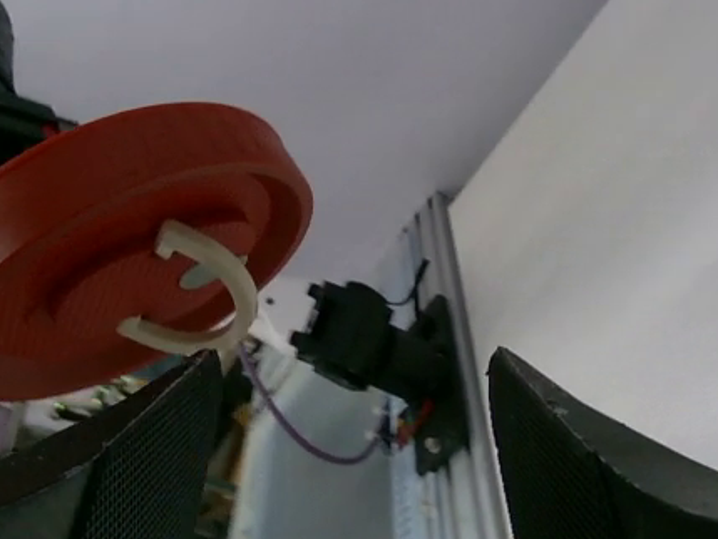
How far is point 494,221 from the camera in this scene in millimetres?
686

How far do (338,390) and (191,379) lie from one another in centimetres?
75.8

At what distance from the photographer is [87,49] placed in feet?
2.50

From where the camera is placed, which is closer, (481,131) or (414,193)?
(481,131)

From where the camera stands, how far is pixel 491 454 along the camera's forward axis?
20.40 inches

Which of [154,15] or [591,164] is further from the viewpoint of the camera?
[154,15]

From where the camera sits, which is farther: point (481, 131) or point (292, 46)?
point (481, 131)

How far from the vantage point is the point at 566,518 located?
95 mm

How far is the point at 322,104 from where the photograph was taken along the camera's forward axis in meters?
0.80

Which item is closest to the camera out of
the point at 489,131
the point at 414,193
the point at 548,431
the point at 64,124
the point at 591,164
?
the point at 548,431

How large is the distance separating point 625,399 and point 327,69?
526 mm

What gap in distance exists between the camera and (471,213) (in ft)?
2.45

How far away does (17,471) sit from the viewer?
8.2 centimetres

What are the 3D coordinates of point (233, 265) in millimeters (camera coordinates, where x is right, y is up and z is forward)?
(-36, 1, 192)

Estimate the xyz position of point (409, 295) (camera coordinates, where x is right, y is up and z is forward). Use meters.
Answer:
(0.060, -0.031, 0.785)

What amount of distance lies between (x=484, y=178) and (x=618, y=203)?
25.9 cm

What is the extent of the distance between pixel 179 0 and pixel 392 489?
1.875 feet

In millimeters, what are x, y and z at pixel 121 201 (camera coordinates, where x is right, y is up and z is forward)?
(-55, 16, 152)

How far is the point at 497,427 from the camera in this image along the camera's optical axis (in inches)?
5.59

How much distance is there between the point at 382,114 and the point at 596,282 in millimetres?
407

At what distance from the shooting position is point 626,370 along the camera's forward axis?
424 millimetres

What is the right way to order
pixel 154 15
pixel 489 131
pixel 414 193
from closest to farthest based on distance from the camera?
pixel 154 15 < pixel 489 131 < pixel 414 193

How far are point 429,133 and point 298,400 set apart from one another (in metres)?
0.45
